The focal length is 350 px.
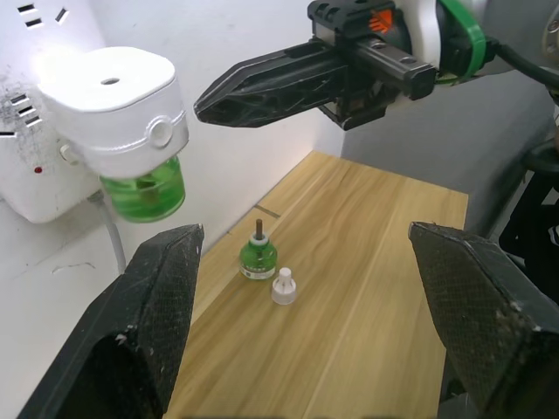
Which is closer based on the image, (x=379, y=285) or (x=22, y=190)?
(x=22, y=190)

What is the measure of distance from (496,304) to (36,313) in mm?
293

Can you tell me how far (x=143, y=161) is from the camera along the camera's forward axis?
17.0 cm

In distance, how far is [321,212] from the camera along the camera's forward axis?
0.524 meters

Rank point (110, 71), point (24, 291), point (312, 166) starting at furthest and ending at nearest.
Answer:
point (312, 166) > point (24, 291) > point (110, 71)

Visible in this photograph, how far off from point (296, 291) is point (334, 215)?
16.2 centimetres

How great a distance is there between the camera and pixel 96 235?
10.85 inches

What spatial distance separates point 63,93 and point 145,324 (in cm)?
13.9

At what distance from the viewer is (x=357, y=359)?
0.330m

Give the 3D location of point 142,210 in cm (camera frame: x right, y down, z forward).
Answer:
(-7.7, 0.2, 19.6)

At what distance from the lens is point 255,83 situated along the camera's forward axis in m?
0.157

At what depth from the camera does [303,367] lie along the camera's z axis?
0.321 m

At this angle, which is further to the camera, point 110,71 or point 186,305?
point 110,71

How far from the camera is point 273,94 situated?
15.6 cm

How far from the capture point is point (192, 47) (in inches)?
12.30

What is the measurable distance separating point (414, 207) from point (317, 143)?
24.1 centimetres

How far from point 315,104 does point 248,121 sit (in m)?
0.034

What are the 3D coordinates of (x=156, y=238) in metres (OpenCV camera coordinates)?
(-0.030, 0.008, 0.086)

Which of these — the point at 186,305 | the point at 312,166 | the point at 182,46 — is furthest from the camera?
the point at 312,166

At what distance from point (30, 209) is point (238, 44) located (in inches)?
10.54

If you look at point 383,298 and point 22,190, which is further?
point 383,298

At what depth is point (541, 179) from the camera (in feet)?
2.895

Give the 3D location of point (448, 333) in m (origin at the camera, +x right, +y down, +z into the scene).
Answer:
(0.041, 0.031, 0.083)
